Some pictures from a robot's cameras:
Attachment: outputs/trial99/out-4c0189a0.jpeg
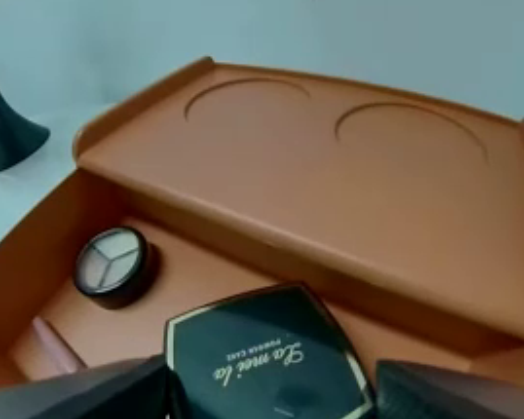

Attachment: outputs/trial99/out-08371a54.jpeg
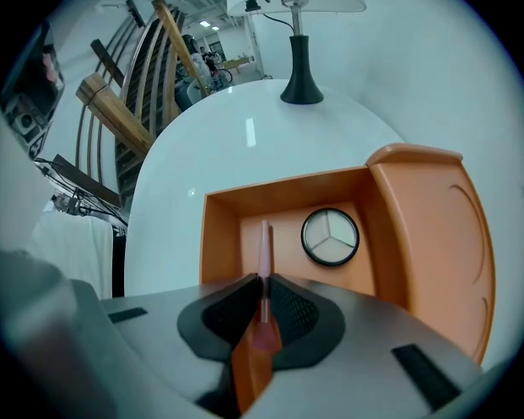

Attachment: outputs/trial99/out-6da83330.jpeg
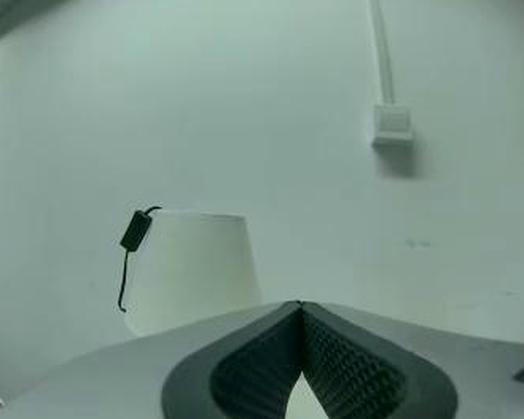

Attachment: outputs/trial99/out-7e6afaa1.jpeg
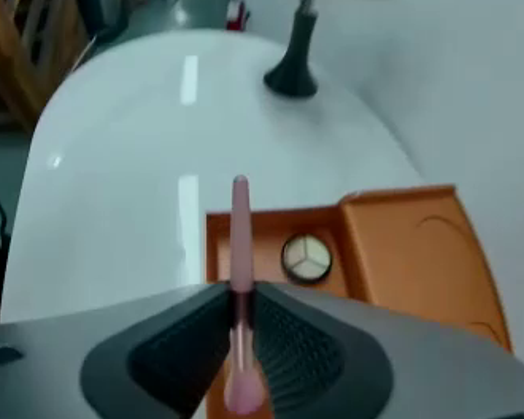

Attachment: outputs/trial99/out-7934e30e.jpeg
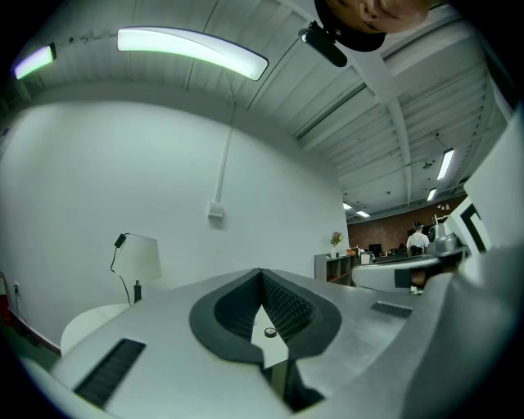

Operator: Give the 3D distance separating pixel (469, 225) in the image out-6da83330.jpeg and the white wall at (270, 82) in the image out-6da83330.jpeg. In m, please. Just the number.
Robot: 0.605
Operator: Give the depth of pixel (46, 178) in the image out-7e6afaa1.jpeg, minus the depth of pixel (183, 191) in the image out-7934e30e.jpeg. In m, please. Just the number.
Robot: -0.457
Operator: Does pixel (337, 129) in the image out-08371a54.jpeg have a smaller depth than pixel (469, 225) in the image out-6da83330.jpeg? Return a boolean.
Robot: True
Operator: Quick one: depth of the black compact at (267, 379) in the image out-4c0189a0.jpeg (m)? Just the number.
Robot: 0.082
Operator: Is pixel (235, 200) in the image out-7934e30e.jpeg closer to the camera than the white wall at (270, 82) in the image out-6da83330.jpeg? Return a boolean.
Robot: False
